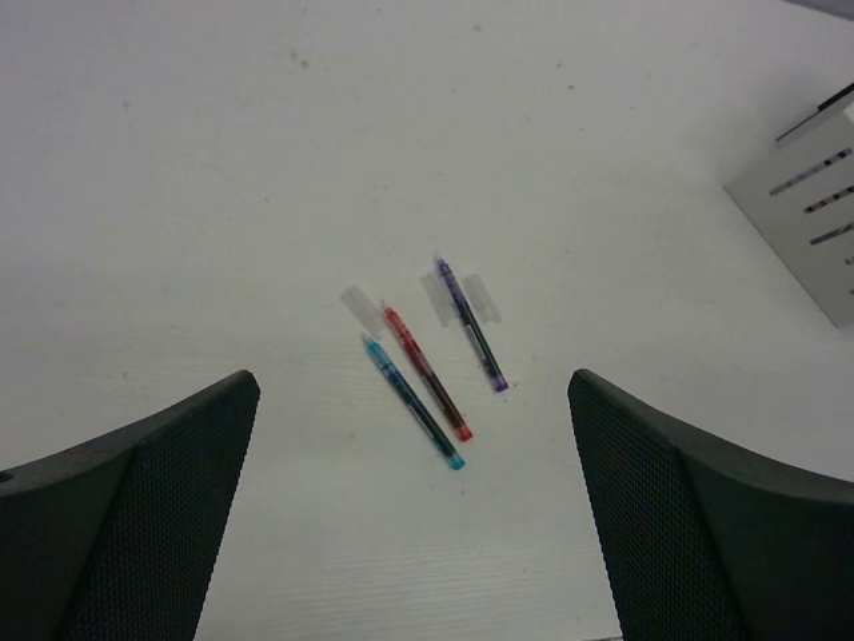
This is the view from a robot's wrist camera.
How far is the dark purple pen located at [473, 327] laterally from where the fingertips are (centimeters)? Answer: 3.9cm to the right.
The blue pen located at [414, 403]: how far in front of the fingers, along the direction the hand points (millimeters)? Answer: Approximately 130mm.
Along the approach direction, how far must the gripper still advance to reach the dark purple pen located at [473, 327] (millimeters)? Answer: Approximately 191mm.
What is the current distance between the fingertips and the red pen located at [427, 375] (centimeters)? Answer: Approximately 24.2cm.
